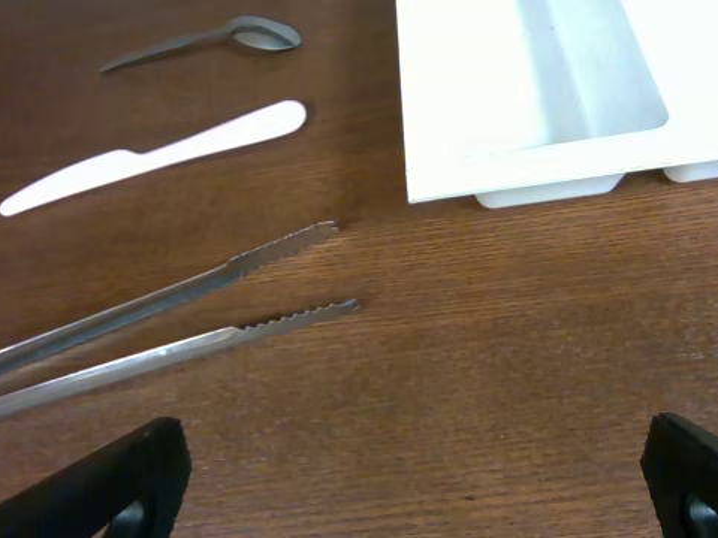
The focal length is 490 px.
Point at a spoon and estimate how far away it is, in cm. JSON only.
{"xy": [262, 35], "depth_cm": 28.9}
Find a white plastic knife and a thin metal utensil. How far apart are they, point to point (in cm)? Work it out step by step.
White plastic knife: pixel (272, 121), depth ~ 25.6 cm
Thin metal utensil: pixel (216, 341), depth ~ 20.3 cm
Offset across the image ~ 10.9 cm
Depth offset = 25.6 - 20.3 = 5.3 cm
Distance = sqrt(offset across the image**2 + depth offset**2) = sqrt(10.9**2 + 5.3**2) = 12.1 cm
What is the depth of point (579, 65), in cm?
24.0
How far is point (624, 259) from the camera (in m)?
0.19
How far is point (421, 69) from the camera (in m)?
0.19
